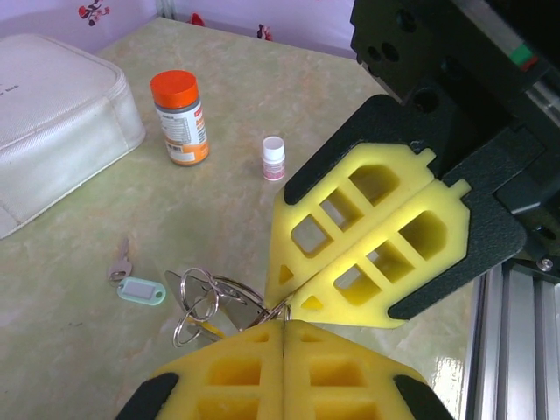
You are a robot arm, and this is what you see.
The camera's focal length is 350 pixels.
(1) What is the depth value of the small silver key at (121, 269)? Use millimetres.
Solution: Its depth is about 351 millimetres.
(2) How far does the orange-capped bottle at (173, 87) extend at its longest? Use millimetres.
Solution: 113 millimetres, roughly.
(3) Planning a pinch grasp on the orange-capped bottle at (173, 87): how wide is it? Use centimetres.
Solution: Approximately 4.8 centimetres.
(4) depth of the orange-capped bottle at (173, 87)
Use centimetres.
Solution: Maybe 38.1 centimetres.
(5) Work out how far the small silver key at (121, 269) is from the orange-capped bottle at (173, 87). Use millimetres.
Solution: That's roughly 204 millimetres.
